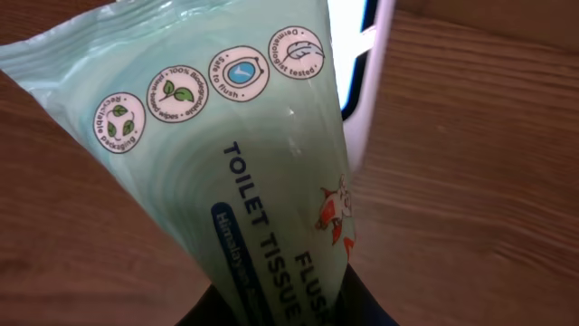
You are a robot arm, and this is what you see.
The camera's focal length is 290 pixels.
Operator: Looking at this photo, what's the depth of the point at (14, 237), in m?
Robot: 0.190
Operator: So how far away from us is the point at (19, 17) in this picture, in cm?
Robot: 22.7
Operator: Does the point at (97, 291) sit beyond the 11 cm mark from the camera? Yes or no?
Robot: yes
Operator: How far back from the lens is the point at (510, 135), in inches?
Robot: 8.5
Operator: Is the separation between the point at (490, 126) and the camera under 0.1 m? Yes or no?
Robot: no
